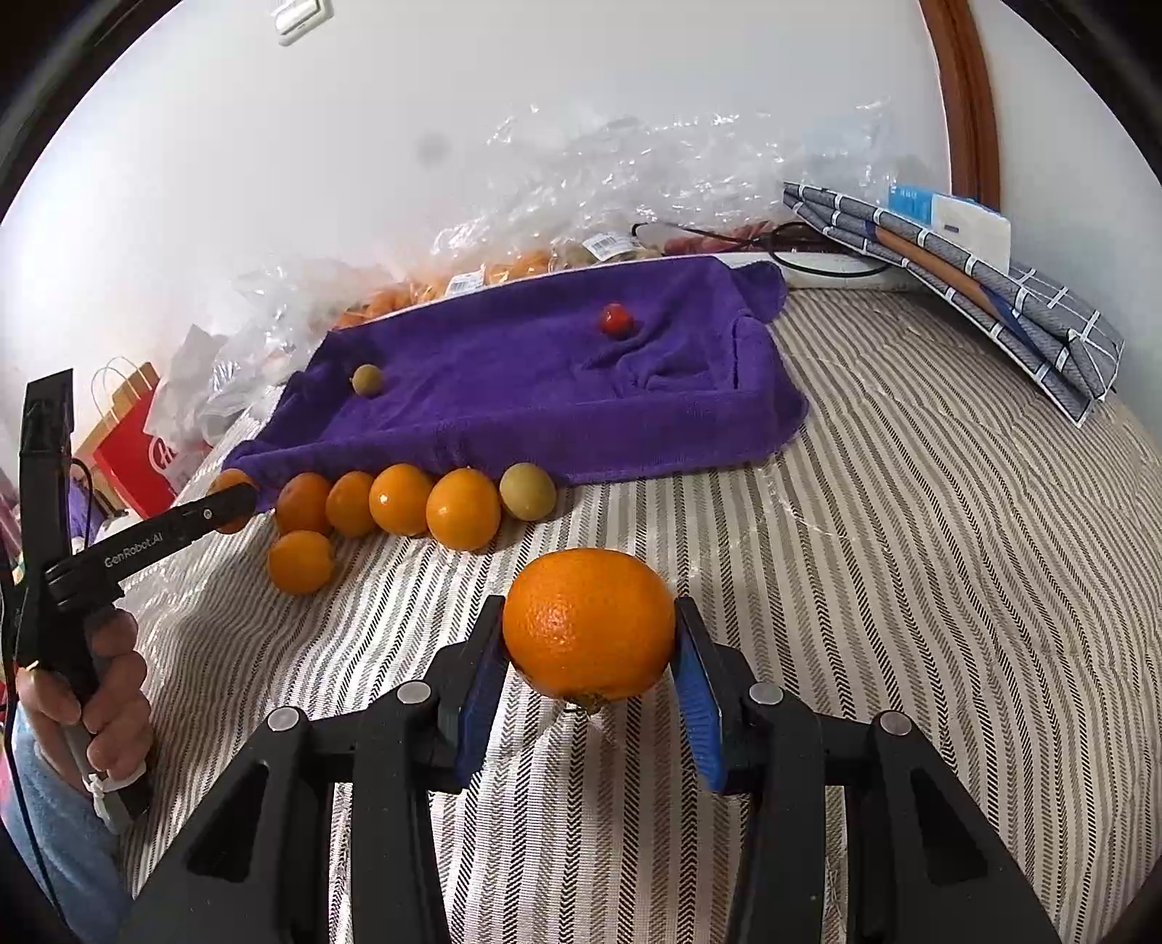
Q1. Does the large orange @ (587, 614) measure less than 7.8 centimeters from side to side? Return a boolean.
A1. True

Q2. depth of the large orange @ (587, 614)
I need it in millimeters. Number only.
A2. 96

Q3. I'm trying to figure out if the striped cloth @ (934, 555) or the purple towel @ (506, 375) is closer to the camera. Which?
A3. striped cloth

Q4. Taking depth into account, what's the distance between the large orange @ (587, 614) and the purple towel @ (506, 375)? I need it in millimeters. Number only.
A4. 226

